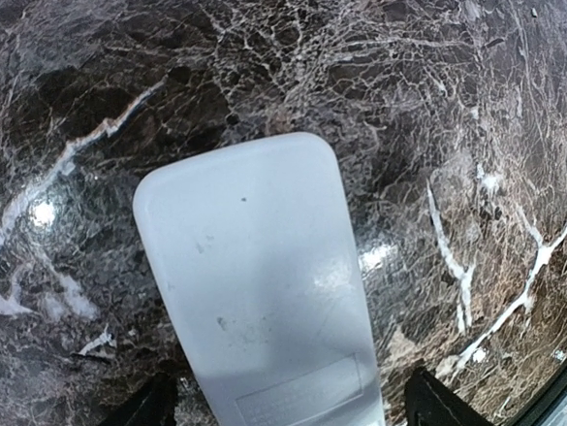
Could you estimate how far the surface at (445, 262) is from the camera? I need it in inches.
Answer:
4.7
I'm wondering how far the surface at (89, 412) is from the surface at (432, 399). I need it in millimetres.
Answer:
110
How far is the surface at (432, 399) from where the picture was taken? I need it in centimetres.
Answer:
7.2
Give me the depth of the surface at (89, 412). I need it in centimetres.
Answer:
8.8
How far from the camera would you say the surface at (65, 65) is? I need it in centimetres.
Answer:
7.7
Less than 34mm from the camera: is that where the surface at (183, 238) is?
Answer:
No
